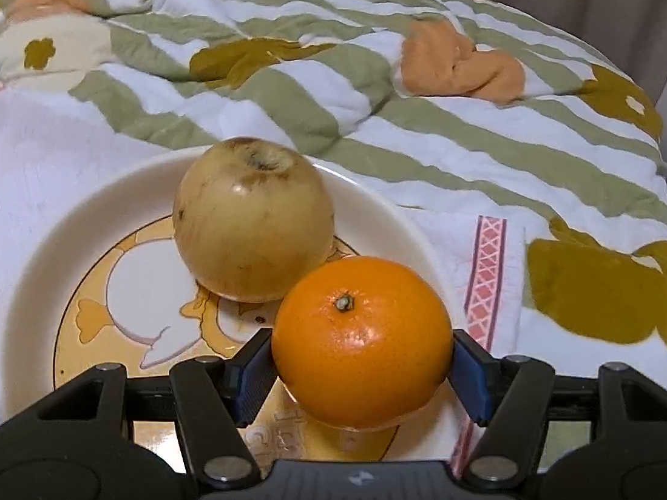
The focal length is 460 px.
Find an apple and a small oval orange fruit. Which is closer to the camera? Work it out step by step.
Apple: pixel (253, 209), depth ≈ 16.9 cm
Small oval orange fruit: pixel (360, 334), depth ≈ 11.5 cm
Depths: 11.5 < 16.9
Closer to the camera: small oval orange fruit
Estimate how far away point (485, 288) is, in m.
0.23
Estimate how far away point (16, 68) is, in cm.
57.8
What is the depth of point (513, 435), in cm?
6.6
